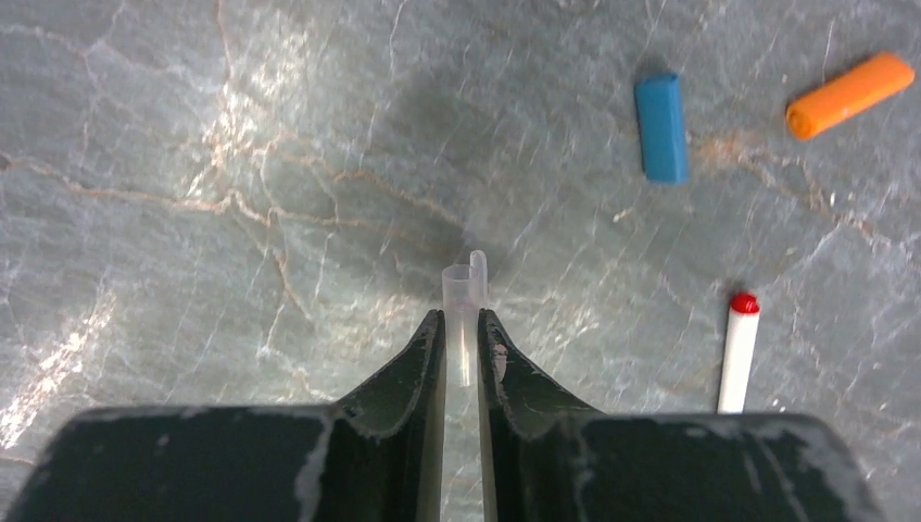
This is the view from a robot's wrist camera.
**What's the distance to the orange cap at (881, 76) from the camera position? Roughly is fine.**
approx. 14 cm

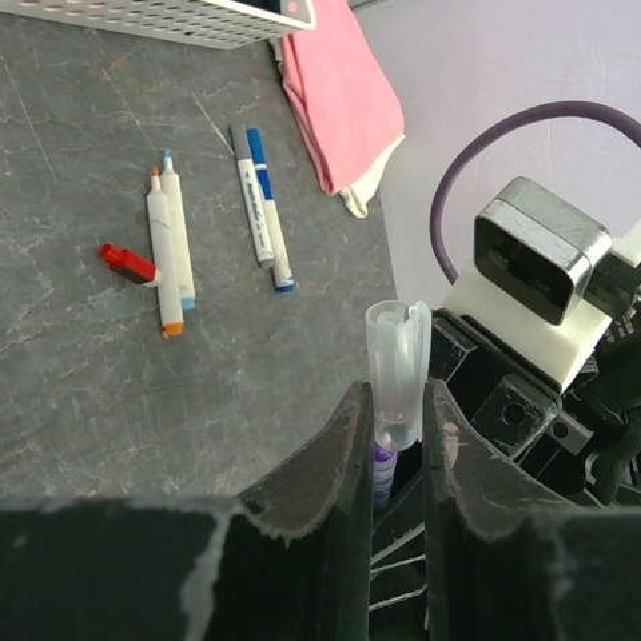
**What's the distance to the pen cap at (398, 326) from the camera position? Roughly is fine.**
approx. 13 cm

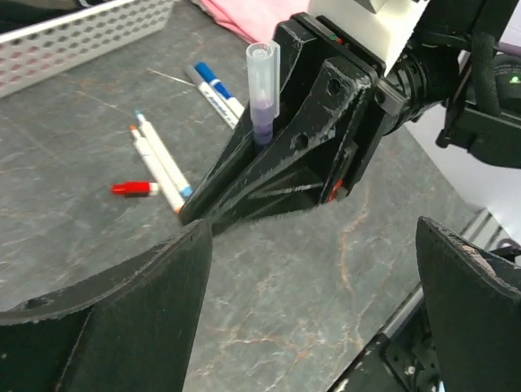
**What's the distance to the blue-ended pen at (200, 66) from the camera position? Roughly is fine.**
approx. 49 cm

